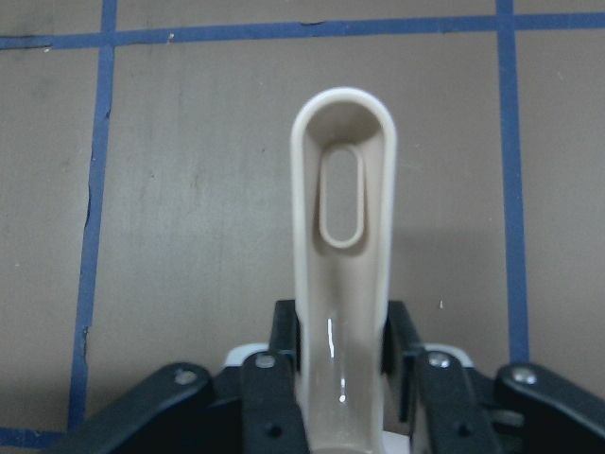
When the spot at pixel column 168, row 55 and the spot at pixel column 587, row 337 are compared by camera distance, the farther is the spot at pixel column 168, row 55.
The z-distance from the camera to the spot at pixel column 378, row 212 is 165 mm.
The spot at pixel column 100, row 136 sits 263 mm from the camera.
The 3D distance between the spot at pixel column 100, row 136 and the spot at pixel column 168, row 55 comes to 64 mm.
